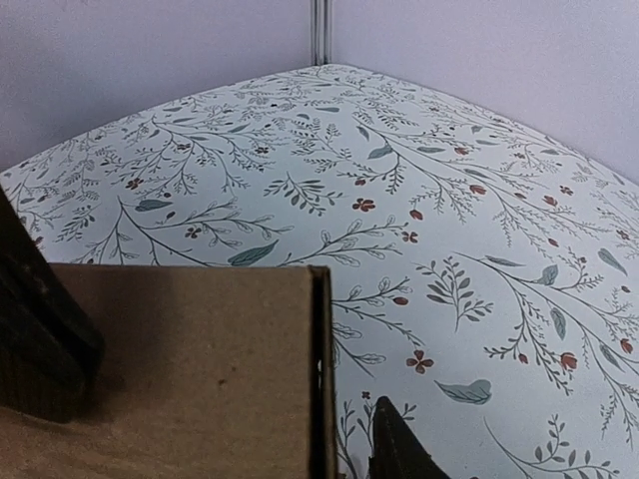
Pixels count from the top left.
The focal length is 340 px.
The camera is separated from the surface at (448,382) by 5.6 inches.
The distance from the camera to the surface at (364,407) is 5.4 inches.
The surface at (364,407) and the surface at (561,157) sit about 14.9 inches from each other.
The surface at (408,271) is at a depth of 7.8 inches.
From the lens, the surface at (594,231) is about 9.0 inches away.
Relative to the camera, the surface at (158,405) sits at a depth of 1.6 inches.
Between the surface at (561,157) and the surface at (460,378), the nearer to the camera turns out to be the surface at (460,378).
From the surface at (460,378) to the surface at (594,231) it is 7.9 inches.
